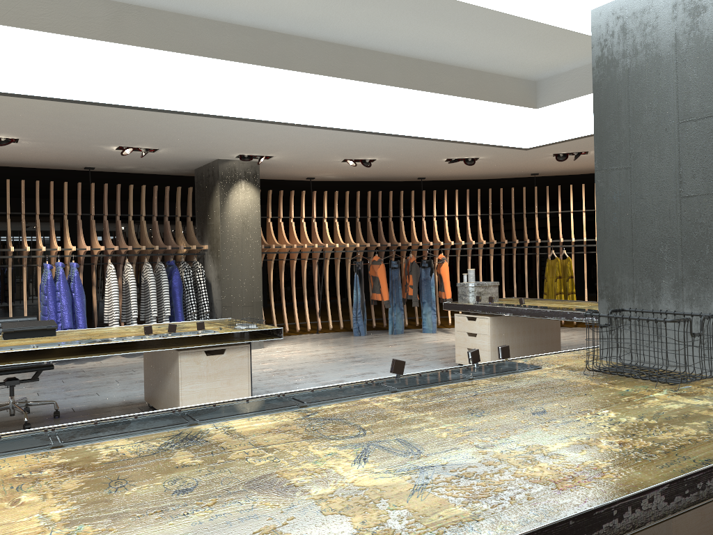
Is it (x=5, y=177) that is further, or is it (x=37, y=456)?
(x=5, y=177)

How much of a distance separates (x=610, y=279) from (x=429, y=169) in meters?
7.51

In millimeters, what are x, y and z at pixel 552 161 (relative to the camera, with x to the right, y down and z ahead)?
(3146, -1523, 9910)

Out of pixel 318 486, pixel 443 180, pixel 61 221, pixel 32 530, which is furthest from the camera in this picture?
pixel 61 221

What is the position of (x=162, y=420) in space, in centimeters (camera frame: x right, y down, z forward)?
(-66, 55, 209)

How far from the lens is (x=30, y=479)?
1574 millimetres

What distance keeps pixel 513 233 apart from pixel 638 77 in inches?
322

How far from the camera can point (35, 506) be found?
140cm

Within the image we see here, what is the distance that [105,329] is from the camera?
519cm

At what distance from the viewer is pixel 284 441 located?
186 cm

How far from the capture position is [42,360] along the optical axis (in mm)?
4087

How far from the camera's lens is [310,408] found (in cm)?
226

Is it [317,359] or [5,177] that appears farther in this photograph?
[5,177]

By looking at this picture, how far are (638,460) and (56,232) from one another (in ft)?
51.7

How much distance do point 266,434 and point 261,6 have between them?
262 cm

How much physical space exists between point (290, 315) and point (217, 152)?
7.07 meters

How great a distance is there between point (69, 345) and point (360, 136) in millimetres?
4410

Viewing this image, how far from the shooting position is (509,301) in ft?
23.9

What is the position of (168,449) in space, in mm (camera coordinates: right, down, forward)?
(-547, 562, 1801)

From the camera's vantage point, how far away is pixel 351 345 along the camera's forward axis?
366 inches

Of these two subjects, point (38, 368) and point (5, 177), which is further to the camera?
point (5, 177)

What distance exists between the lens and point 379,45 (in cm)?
430

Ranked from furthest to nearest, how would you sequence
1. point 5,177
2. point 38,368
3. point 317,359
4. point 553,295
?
point 5,177, point 553,295, point 317,359, point 38,368
